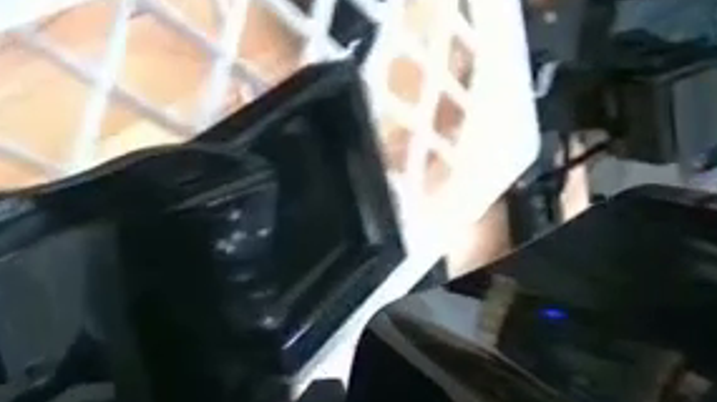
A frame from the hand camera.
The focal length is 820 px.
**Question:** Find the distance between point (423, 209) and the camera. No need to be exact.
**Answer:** 0.32m

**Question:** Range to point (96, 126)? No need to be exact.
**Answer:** 0.19m

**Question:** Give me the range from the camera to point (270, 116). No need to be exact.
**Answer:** 0.20m

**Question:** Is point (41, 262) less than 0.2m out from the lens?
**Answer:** yes

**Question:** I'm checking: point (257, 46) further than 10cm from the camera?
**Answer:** yes

